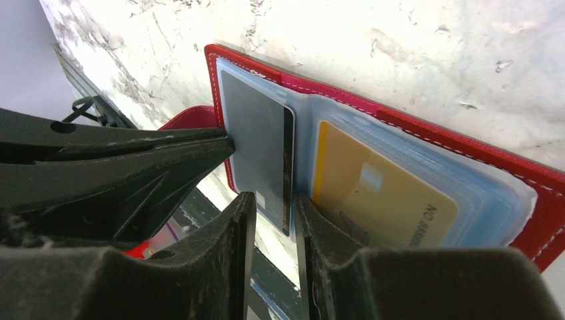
- Operator question: is the card holder seen at [540, 243] on the right of the gripper? Reply YES or NO.
= YES
